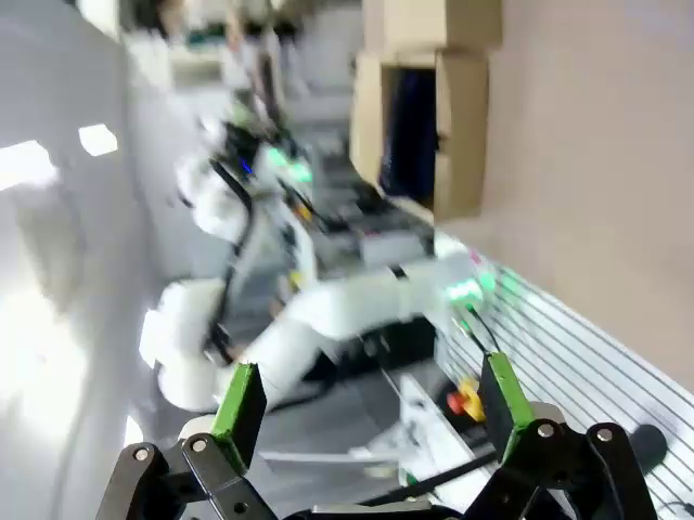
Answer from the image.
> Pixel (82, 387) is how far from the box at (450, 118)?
The distance of the box at (450, 118) from pixel (82, 387) is about 283.3 centimetres.
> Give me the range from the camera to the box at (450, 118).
In camera coordinates, the box at (450, 118) has a depth of 49.0 centimetres.
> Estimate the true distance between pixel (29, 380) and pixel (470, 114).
From pixel (29, 380) to pixel (470, 114) it is 236.2 centimetres.
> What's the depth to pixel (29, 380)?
Along the camera's viewing axis, pixel (29, 380) is 160.1 centimetres out.
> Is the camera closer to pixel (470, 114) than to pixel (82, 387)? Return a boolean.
True
